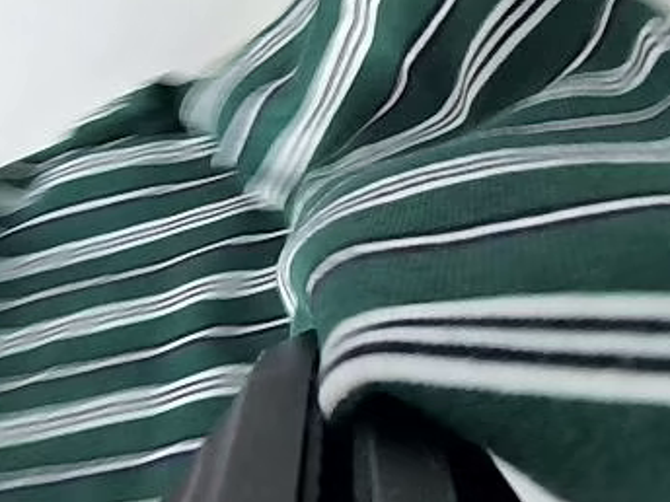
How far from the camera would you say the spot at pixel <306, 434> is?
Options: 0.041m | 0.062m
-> 0.062m
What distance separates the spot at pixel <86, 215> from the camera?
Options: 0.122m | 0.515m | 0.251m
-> 0.251m
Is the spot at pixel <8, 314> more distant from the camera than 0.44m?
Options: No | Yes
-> No
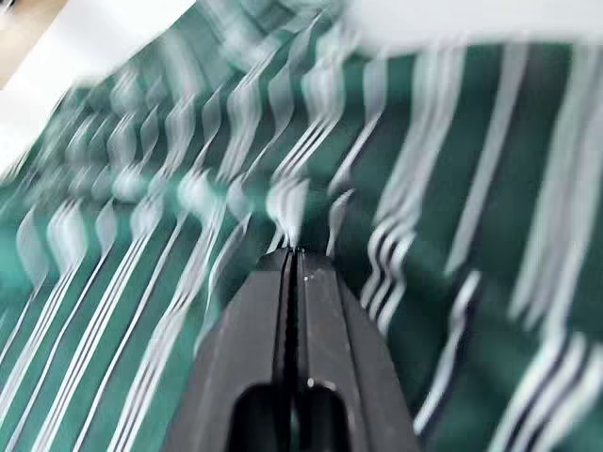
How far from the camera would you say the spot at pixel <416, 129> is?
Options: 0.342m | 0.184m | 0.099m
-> 0.099m
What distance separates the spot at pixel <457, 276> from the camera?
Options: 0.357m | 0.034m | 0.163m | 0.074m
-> 0.074m
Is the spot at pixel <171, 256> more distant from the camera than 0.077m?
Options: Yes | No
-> Yes
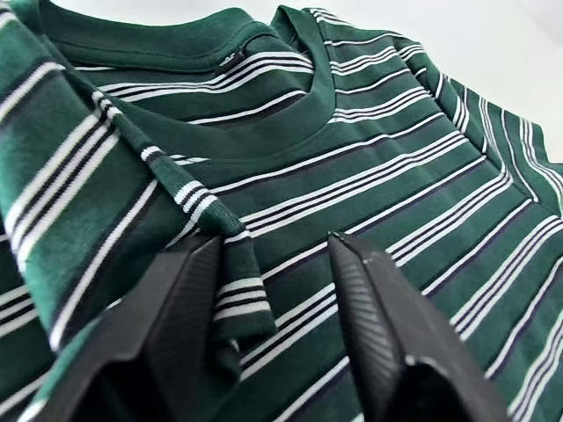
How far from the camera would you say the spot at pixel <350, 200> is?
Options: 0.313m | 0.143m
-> 0.143m
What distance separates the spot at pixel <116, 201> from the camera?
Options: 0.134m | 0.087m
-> 0.087m
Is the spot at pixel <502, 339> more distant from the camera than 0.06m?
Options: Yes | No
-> Yes
